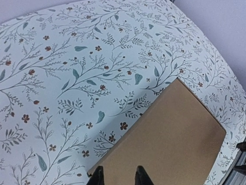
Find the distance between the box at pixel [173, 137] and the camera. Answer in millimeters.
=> Along the camera's viewing axis, the box at pixel [173, 137] is 247 millimeters out.
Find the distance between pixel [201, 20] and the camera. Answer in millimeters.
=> Along the camera's viewing axis, pixel [201, 20] is 602 millimeters out.
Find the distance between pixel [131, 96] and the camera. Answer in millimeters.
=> Along the camera's viewing axis, pixel [131, 96] is 330 millimeters out.
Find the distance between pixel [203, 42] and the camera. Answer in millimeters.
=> Along the camera's viewing axis, pixel [203, 42] is 530 millimeters out.
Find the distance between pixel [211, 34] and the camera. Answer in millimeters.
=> Along the camera's viewing axis, pixel [211, 34] is 589 millimeters out.
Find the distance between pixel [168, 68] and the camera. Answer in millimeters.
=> Along the camera's viewing axis, pixel [168, 68] is 401 millimeters out.
